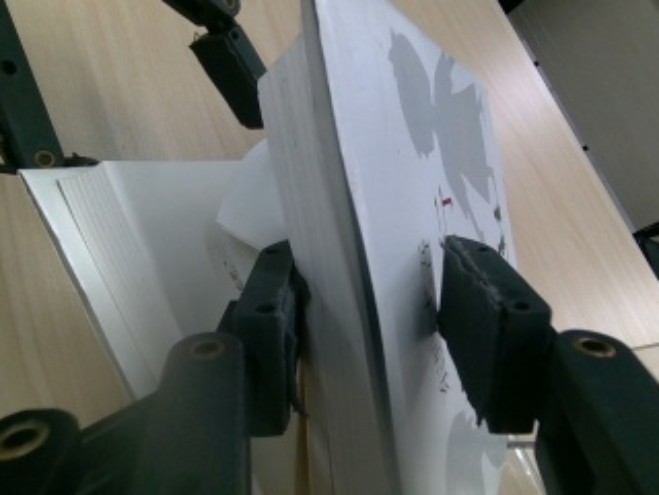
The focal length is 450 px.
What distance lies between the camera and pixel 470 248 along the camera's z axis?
98mm

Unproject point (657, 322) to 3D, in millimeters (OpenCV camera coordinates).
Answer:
(305, 70, 409)

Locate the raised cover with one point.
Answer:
[414,133]

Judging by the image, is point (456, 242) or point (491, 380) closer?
point (491, 380)

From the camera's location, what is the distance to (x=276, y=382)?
0.075 meters

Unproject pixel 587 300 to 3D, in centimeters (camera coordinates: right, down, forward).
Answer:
(21.5, 4.4, 36.7)

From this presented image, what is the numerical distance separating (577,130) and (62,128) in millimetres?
1507

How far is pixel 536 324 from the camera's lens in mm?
72

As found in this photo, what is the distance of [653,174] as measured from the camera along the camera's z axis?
4.067ft

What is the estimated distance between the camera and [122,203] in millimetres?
132

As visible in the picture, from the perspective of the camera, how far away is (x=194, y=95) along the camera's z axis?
0.257 meters

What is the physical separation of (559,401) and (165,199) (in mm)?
115

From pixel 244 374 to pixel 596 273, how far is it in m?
0.410

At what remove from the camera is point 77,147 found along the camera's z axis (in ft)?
0.695

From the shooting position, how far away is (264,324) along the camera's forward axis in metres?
0.073

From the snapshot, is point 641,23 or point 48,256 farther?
point 641,23

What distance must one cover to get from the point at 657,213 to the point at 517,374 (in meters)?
1.489

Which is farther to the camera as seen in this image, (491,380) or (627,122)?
(627,122)
